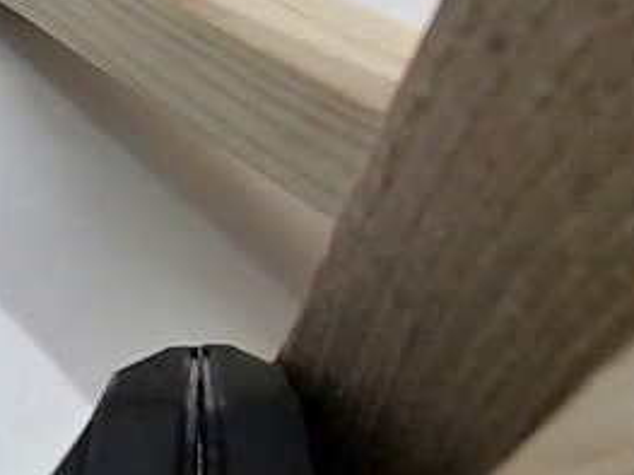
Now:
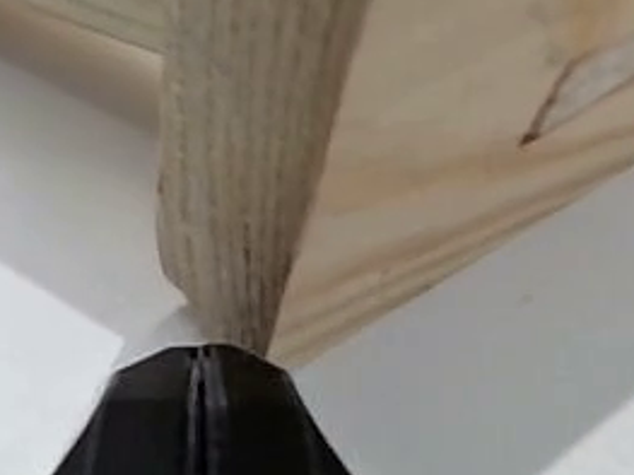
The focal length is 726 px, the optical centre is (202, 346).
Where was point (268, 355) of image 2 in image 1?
out of view
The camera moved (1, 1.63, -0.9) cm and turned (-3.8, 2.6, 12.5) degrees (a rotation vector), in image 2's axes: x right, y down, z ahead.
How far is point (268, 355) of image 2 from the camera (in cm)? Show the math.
In image 1: out of view, so can't triangulate
Depth by eye ≈ 9.8 cm
